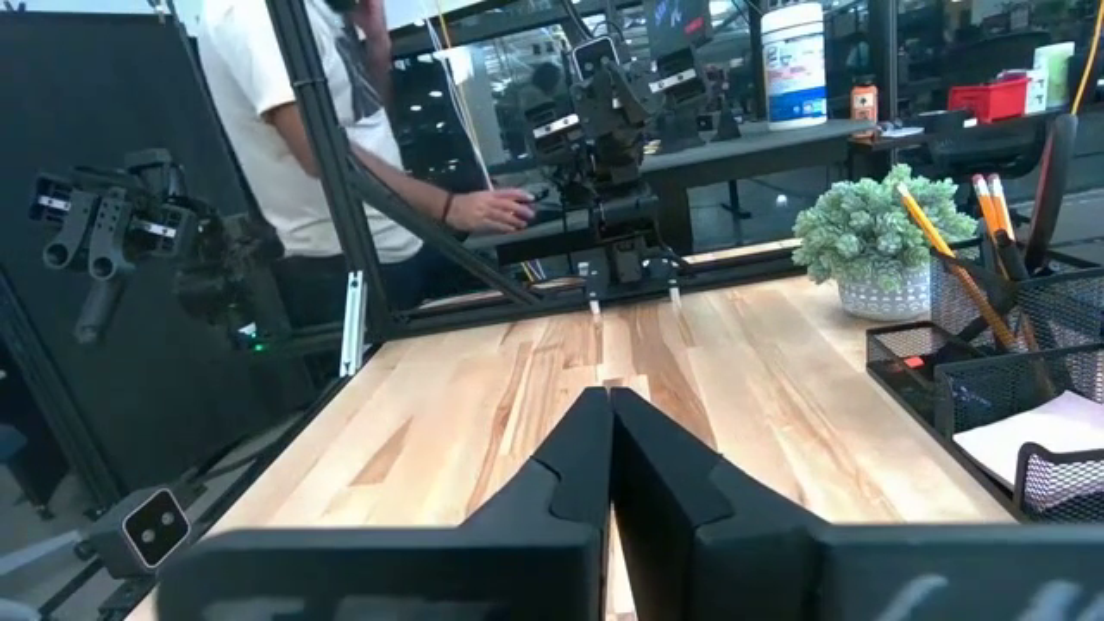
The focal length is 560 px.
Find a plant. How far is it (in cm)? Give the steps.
Pixel: (865, 242)
Edge pixels: (843, 181), (910, 269)
Size in pixels = sqrt((910 - 843)^2 + (269 - 181)^2) = 111 px
Actual size: about 10.5 cm
Distance = focal length * actual size / size in pixels = 560 * 10.5 / 111 = 53.0 cm
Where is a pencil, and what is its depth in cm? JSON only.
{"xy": [922, 221], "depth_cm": 46.0}
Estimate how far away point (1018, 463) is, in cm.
28.9
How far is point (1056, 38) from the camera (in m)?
2.139
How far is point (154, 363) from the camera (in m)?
2.008
